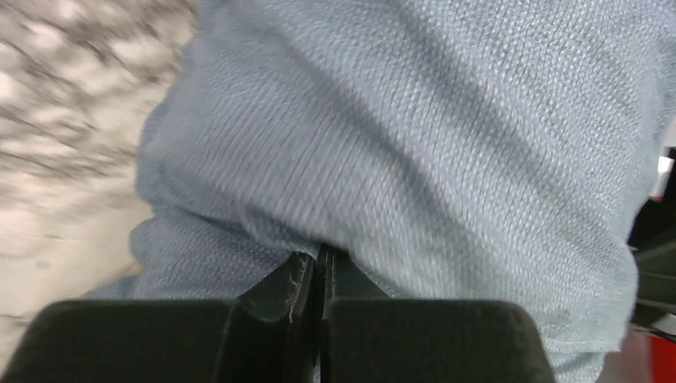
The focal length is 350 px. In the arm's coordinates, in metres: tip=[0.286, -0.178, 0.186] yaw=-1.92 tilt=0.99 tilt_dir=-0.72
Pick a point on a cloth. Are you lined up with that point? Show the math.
Cloth: pixel (428, 133)
Going straight down, the gripper lands at: (324, 238)
Offset right in the image ≈ 0.014 m
Offset up in the image ≈ 0.038 m
Image right, in the arm's axes = (cos(yaw), sin(yaw)) = (cos(-1.92), sin(-1.92)) = (-0.342, -0.940)
Image up, in the arm's axes = (-sin(yaw), cos(yaw)) = (0.940, -0.342)
Move = offset right · image right + offset up · image up = 0.014 · (-0.342, -0.940) + 0.038 · (0.940, -0.342) = (0.031, -0.026) m
Target = tip + move = (0.286, -0.178) + (0.031, -0.026) = (0.317, -0.204) m
Length of the move = √(0.031² + (-0.026)²) = 0.040 m
Lined up (within 0.02 m)? 0.040 ≥ 0.02, so no
